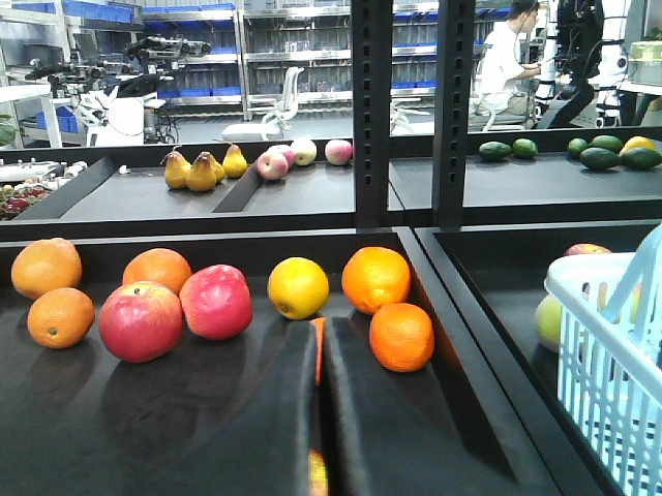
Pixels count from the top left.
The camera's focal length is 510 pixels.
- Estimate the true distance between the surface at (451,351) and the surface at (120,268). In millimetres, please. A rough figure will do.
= 563
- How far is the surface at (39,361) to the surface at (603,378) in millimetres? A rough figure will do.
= 614
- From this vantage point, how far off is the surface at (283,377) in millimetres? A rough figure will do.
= 88
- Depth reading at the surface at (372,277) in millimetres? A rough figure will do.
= 673
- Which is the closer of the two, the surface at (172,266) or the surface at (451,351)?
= surface at (451,351)
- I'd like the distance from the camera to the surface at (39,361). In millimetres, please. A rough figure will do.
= 635
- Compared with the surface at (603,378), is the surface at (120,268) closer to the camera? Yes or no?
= no
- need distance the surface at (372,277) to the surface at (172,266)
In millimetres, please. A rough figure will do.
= 280
